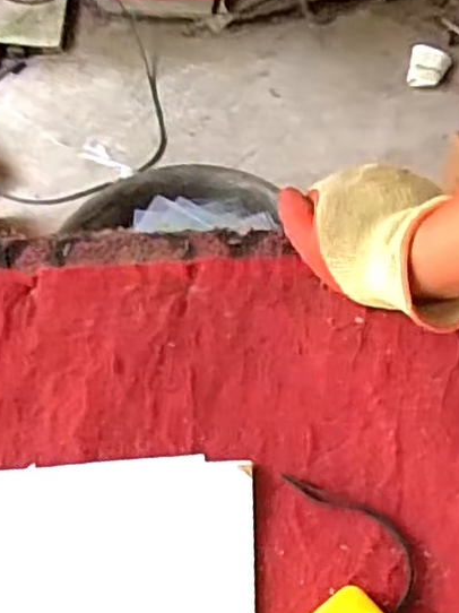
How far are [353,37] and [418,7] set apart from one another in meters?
0.182

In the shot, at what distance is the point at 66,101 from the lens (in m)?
1.949

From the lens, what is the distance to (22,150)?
1.879 m

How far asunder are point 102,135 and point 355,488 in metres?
1.529

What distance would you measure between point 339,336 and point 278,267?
0.262 ft

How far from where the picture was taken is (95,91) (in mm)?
1962

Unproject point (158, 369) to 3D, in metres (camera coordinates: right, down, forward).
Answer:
(-0.052, 0.049, 0.555)

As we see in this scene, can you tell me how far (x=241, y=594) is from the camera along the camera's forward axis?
465mm

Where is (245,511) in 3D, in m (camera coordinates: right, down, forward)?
(0.011, 0.141, 0.487)

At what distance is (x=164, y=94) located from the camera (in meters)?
1.927

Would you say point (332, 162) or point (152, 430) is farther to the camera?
point (332, 162)

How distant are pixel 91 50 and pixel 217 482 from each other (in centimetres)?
171.9

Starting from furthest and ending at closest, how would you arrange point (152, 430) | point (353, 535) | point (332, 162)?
point (332, 162), point (152, 430), point (353, 535)

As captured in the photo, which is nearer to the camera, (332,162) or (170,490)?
(170,490)

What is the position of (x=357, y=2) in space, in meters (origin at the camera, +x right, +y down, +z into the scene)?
(0.329, -0.735, 1.964)

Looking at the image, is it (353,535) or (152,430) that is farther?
(152,430)

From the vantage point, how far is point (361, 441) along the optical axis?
1.654 feet

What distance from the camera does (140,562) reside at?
1.608 feet

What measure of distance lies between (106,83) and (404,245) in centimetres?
160.4

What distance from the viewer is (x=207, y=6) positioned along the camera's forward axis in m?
2.003

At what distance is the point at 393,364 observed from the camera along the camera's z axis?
1.750 feet

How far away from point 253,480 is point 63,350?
0.596ft

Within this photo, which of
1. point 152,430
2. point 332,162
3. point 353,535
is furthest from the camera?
point 332,162
